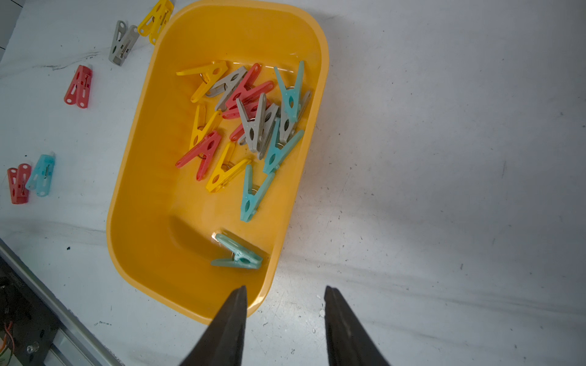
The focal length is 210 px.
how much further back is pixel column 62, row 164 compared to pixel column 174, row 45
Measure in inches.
approx. 4 in
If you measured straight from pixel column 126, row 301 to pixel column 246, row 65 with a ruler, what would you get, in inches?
approx. 12 in
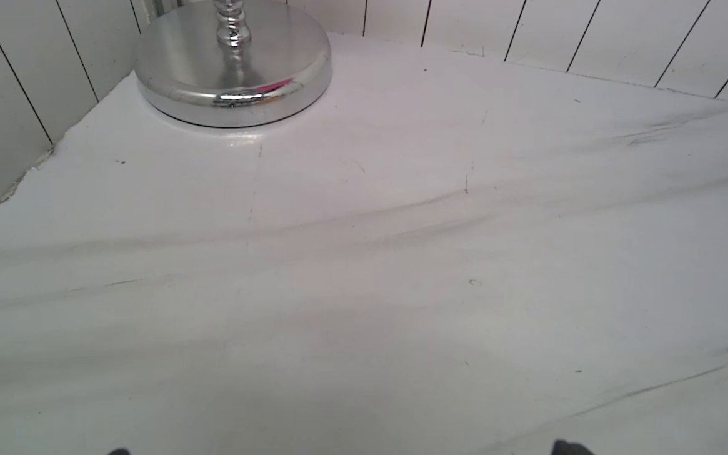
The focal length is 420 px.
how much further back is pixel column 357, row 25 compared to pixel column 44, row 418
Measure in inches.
approx. 9 in
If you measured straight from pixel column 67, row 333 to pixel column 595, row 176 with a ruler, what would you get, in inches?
approx. 12 in
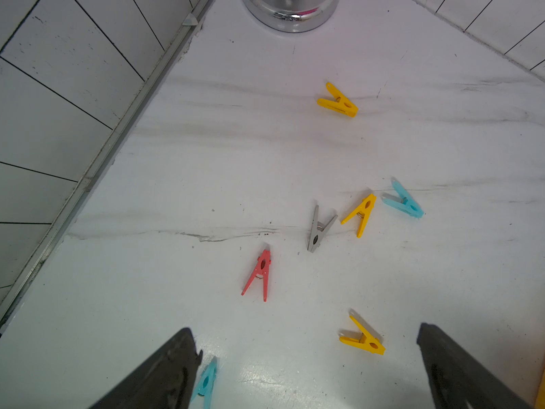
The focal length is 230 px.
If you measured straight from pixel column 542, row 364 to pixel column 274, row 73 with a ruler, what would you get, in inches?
approx. 21 in
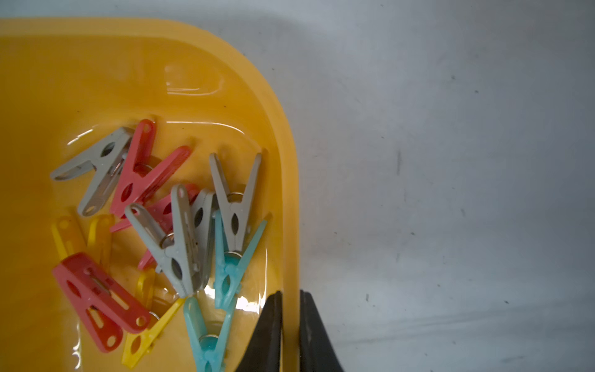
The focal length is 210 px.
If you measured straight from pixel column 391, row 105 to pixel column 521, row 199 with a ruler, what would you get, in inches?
approx. 4 in
